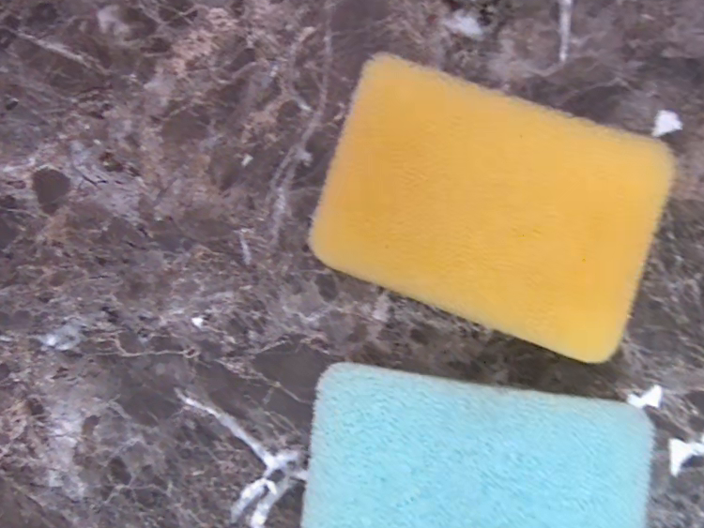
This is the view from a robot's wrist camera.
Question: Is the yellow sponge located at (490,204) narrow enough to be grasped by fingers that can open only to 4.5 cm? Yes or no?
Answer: No.

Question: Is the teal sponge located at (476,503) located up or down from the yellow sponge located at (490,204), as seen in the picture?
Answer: Down.

